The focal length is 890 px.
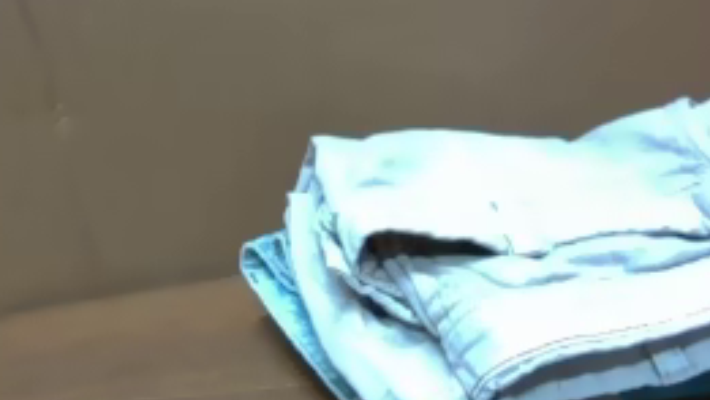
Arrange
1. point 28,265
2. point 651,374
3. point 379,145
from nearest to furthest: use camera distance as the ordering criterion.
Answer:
point 651,374, point 379,145, point 28,265

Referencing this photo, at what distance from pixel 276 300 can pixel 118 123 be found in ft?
0.589

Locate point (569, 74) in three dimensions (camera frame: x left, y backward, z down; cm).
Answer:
(-13.6, -63.4, -8.0)

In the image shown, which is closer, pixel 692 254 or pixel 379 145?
pixel 692 254

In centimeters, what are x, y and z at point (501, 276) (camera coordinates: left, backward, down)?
(-6.1, -40.2, 3.4)

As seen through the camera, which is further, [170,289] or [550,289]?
[170,289]

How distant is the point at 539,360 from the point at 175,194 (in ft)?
1.068

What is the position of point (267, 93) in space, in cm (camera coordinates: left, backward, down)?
(6.0, -60.0, -7.0)

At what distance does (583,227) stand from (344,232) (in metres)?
0.106

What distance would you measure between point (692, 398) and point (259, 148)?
0.307 m

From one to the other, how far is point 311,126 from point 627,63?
0.208 metres

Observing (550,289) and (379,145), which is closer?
(550,289)

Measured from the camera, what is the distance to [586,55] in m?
0.631

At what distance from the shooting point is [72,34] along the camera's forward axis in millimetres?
560

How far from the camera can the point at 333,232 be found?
17.83 inches

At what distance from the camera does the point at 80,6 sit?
556 millimetres

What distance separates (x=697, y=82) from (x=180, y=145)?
1.127ft

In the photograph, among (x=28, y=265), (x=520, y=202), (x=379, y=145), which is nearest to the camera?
(x=520, y=202)

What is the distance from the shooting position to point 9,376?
0.530m

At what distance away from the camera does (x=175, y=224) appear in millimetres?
621

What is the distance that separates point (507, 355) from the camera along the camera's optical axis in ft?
1.199

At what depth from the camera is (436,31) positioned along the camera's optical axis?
1.989ft

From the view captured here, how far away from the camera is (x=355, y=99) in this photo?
24.13 inches
